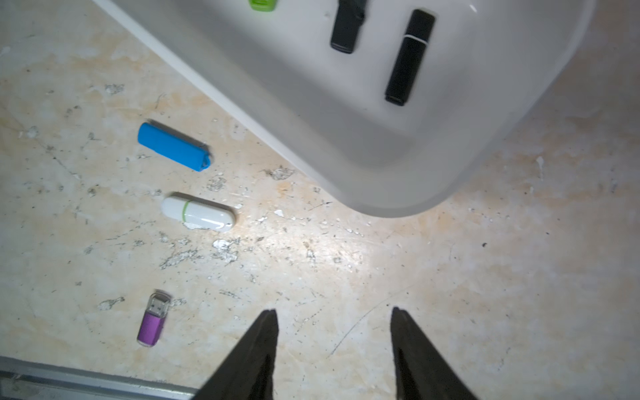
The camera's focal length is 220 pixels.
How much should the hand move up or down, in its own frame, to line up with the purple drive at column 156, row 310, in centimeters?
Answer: The up/down offset of the purple drive at column 156, row 310 from the tool axis, in gripper coordinates, is 9.1 cm down.
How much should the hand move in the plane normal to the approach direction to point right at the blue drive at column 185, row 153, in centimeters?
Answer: In gripper coordinates, pointing the fingers straight at the blue drive at column 185, row 153 calls for a shift of 10.9 cm left and 3.9 cm up.
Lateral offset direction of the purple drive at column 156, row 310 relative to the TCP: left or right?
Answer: Left, judging by the image.
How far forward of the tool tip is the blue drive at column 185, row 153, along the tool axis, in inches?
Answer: Around 4.2 in forward.
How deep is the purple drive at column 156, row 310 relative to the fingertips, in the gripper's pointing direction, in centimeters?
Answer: Roughly 7.7 cm.
